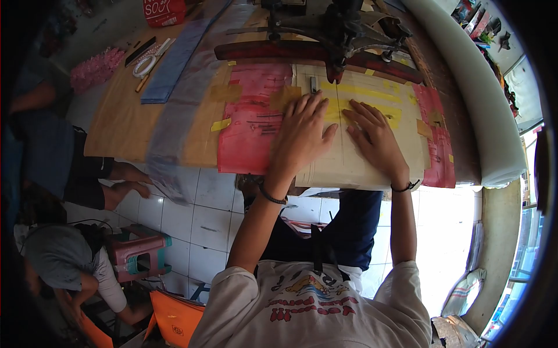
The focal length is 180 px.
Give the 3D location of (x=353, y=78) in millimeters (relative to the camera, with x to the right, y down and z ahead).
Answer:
(190, -224, 360)

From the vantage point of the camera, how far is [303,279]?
346 millimetres

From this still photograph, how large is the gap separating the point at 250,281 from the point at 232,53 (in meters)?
0.46

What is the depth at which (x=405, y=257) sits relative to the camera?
11.10 inches

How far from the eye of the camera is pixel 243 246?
32.0 centimetres

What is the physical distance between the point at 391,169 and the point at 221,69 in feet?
1.44

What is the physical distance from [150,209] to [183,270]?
55.1 cm

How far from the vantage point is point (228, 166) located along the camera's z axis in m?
0.33

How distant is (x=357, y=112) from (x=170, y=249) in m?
1.40

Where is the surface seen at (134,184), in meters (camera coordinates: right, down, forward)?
(-1.108, 0.107, 1.074)

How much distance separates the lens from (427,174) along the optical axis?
1.004 ft

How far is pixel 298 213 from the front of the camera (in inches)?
44.34

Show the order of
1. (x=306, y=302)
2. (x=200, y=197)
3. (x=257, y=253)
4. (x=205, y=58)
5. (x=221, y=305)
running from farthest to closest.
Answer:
(x=200, y=197)
(x=205, y=58)
(x=257, y=253)
(x=306, y=302)
(x=221, y=305)

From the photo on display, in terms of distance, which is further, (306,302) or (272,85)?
(272,85)

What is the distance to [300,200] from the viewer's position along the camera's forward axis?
1.15 meters

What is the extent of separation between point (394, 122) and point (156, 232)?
61.92 inches

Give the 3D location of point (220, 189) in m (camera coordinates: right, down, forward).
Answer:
(-0.378, 0.129, 1.198)

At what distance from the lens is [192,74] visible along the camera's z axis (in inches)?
14.69

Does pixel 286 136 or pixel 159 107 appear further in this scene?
pixel 159 107

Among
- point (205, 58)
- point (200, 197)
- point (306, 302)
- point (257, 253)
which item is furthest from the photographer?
point (200, 197)

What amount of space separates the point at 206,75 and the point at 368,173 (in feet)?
1.42

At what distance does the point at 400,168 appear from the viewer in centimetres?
26.9

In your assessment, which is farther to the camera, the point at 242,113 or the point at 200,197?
the point at 200,197
